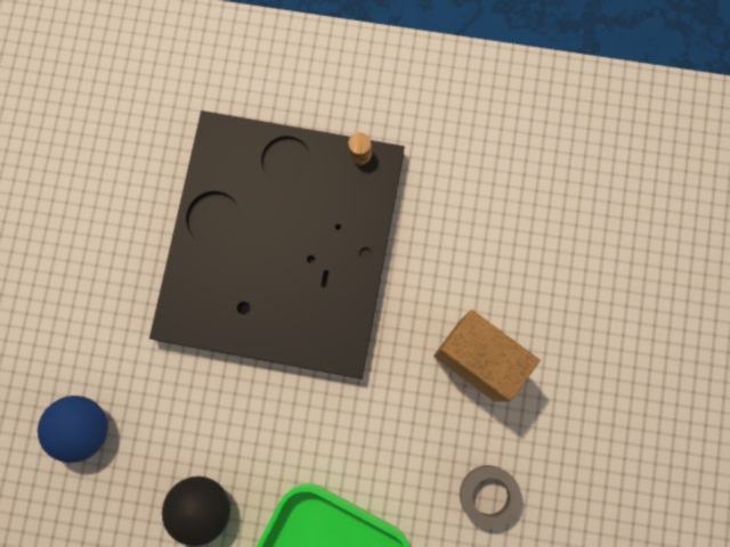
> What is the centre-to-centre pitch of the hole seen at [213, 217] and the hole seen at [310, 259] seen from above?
10 centimeters
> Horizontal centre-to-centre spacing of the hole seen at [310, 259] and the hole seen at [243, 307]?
7 centimeters
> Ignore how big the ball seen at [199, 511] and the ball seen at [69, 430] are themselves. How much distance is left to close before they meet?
7 centimeters
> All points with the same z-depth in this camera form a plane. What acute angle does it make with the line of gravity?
81 degrees
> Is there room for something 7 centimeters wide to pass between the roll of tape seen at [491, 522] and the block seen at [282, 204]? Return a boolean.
true
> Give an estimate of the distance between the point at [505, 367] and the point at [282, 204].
25 centimeters
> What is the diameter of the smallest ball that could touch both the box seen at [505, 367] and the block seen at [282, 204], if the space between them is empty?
6 centimeters
